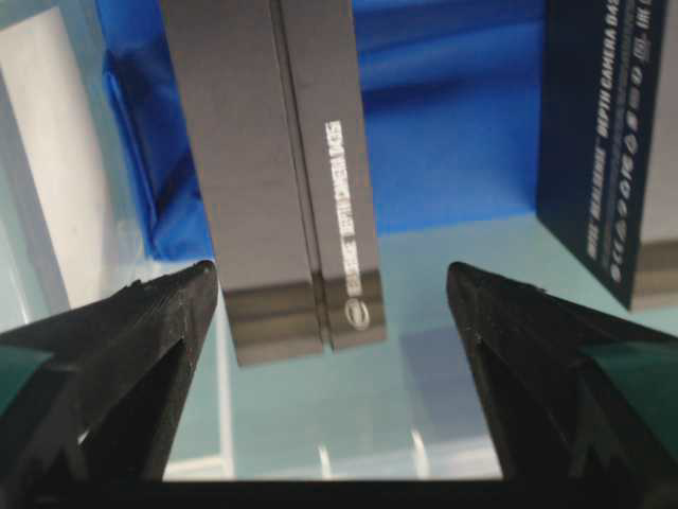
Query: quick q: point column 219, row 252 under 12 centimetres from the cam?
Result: No.
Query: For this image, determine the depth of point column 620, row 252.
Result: Its depth is about 25.8 centimetres.
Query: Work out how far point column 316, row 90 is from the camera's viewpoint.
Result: Its depth is about 20.6 centimetres.
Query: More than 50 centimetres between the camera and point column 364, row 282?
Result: No.
